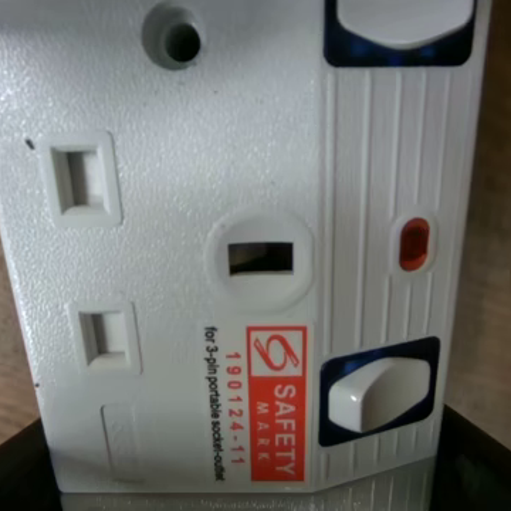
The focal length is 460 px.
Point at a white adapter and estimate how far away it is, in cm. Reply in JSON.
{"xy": [226, 136], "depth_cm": 5.3}
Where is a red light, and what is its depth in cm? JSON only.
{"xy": [416, 232], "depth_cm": 6.0}
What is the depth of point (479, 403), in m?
0.10
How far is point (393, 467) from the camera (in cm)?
7.4
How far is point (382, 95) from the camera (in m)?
0.05
